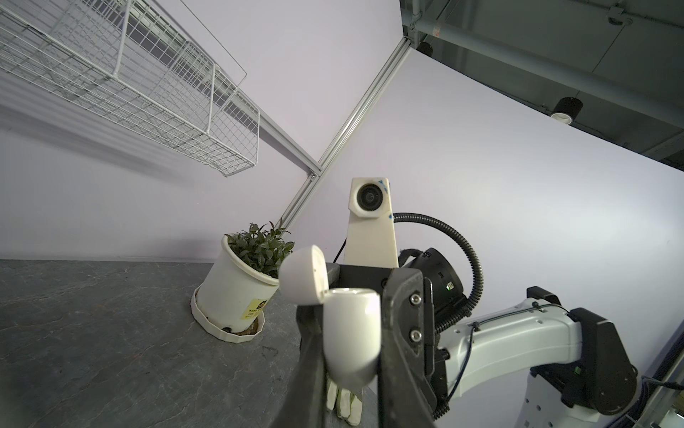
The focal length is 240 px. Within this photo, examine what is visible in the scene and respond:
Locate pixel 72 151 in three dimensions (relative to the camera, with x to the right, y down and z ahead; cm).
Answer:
(-42.2, -8.7, 37.0)

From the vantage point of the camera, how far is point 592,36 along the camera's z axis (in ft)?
6.778

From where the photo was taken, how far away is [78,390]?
274 millimetres

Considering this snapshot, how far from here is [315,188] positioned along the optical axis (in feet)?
2.971

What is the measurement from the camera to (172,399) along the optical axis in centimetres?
32.8

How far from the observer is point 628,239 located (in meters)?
0.630

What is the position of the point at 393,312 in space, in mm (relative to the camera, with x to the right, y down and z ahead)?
(28, 55, 139)

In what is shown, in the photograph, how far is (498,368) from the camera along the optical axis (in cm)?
26.5

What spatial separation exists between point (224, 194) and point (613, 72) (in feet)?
10.728

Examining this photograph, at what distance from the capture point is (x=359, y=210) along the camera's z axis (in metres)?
0.193

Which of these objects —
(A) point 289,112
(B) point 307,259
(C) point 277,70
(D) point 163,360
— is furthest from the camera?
(A) point 289,112

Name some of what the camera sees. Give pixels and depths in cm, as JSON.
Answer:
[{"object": "yellow label", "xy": [255, 309], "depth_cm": 50.2}]

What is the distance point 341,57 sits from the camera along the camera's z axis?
684mm

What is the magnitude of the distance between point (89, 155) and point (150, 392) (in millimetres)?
353

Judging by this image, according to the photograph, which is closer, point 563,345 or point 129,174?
point 563,345

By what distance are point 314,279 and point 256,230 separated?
464 millimetres

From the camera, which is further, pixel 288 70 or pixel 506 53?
pixel 506 53

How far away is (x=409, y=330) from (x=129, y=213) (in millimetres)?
569
